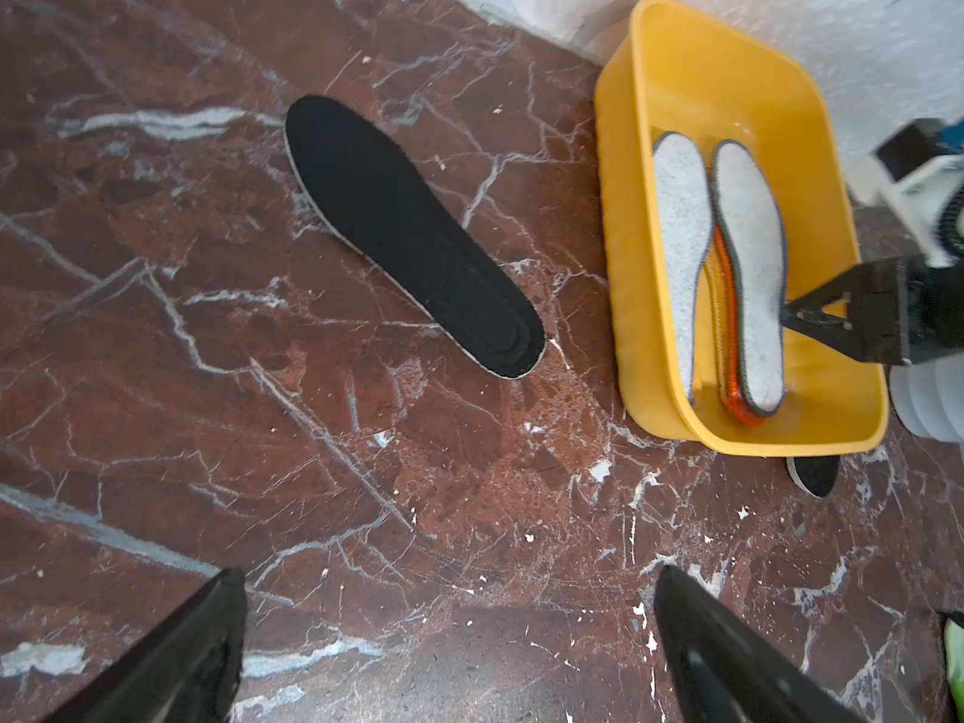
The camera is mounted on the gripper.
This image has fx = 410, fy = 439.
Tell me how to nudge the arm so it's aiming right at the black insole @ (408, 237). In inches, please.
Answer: left by 1.2 inches; up by 1.2 inches
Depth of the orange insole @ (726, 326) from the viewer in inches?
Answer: 14.7 inches
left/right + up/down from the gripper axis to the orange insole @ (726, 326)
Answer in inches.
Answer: right by 9.9 inches; down by 2.2 inches
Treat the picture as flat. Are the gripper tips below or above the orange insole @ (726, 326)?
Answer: below
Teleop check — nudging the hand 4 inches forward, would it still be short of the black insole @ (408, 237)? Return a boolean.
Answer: true
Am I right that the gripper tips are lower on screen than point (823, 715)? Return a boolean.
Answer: false
